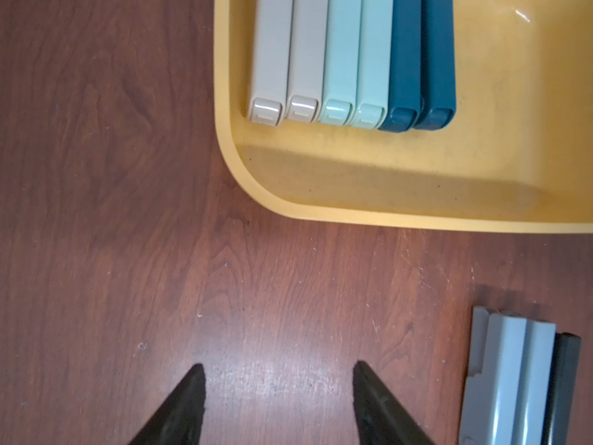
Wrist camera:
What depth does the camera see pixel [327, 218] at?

15.0 centimetres

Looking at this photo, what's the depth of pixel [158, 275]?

18.4 centimetres

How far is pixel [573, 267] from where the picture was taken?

31.4 centimetres

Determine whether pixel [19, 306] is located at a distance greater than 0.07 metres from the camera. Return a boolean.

True

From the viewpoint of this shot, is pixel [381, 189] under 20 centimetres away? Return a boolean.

False

